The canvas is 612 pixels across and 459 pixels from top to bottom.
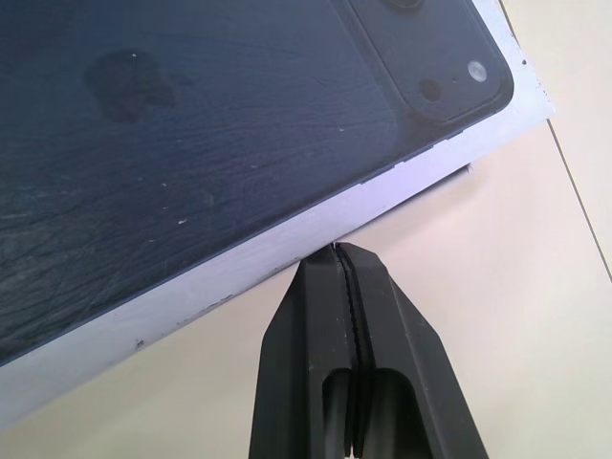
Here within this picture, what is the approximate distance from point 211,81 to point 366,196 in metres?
0.048

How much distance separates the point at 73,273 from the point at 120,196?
0.060 feet

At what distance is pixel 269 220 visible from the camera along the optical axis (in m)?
0.090

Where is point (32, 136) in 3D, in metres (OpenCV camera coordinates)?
(-0.056, -0.019, 0.078)

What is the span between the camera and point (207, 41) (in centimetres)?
9.3

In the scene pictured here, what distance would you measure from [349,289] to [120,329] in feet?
0.154

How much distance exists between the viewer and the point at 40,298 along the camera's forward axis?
7.3 cm

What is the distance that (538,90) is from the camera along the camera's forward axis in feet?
0.427

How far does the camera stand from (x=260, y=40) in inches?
3.84

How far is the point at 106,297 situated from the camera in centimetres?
7.6

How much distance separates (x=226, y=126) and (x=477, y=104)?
0.081 metres

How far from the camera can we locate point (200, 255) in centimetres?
8.3

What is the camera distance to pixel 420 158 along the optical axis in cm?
10.7

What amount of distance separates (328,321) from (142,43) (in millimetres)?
76

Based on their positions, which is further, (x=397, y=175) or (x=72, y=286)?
(x=397, y=175)

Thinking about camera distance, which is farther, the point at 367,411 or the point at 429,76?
the point at 429,76

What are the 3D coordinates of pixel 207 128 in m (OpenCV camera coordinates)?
(-0.022, -0.024, 0.089)

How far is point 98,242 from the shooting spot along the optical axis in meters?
0.078

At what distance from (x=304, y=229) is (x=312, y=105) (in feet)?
0.110

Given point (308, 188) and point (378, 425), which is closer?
point (378, 425)

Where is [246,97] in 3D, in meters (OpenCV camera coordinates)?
(-0.014, -0.033, 0.094)
